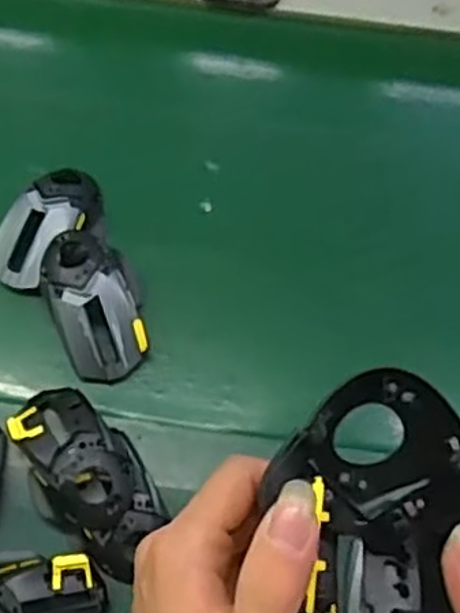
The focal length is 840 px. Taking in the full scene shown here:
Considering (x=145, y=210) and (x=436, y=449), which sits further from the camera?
(x=145, y=210)

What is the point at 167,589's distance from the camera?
0.932ft

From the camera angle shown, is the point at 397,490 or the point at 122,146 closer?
the point at 397,490

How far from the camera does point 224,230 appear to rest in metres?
0.744

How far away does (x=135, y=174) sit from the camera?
73.2 centimetres

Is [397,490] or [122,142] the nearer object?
[397,490]

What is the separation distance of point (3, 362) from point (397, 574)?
0.450 m

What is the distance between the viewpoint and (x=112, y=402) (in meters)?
0.659

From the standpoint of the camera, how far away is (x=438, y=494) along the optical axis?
12.12 inches

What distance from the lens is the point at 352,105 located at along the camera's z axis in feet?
2.510

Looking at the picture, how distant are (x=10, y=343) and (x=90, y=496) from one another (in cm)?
16.9

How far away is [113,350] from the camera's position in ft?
2.142

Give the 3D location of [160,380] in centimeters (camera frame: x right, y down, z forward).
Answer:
(-5.6, 5.9, 67.6)

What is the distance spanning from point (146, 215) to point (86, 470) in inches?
9.17

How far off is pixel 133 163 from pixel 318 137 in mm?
164

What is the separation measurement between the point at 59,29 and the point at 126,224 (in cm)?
19.1

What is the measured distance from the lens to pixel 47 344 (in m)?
0.684

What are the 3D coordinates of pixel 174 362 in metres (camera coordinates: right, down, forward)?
(-0.046, 0.046, 0.685)

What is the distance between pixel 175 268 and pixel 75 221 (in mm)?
93

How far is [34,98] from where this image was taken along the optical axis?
74.5 centimetres

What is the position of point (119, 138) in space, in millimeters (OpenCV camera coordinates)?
(-95, -143, 738)
